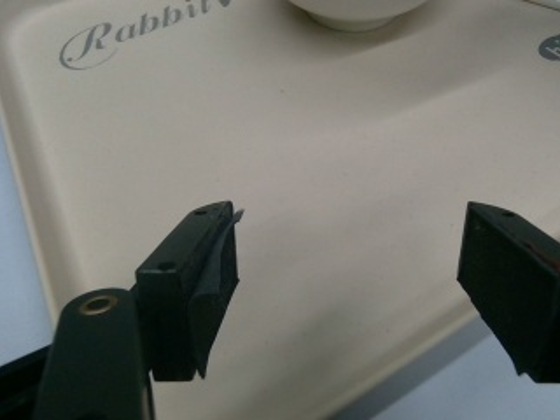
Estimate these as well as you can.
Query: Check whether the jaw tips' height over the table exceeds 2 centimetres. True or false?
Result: True.
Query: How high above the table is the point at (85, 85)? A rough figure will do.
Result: Approx. 0 centimetres.
